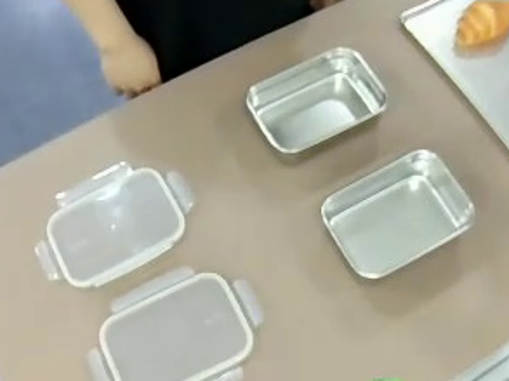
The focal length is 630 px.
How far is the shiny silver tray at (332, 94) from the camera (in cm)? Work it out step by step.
Actual span: about 18.9 cm
Opposite edges: (259, 128), (372, 73)
Span in the image = sqrt((372 - 259)^2 + (128 - 73)^2) = 126 px
Distance from the camera = focal length * actual span / span in the image = 630 * 18.9 / 126 = 94.5 cm
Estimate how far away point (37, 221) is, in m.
0.918
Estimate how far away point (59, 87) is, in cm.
214.2
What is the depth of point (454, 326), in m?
0.767
